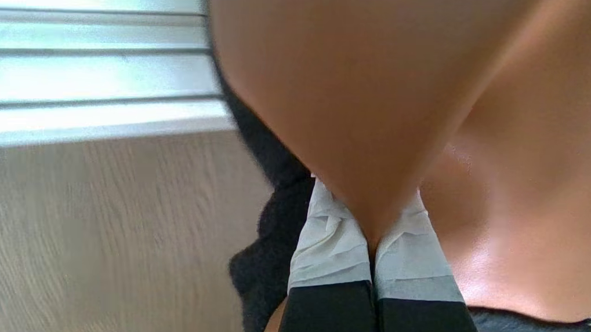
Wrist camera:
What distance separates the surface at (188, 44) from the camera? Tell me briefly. Depth: 368 millimetres.
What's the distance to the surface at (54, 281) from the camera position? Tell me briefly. Depth: 413 millimetres.
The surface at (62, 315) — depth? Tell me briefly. I'd say 422 millimetres.
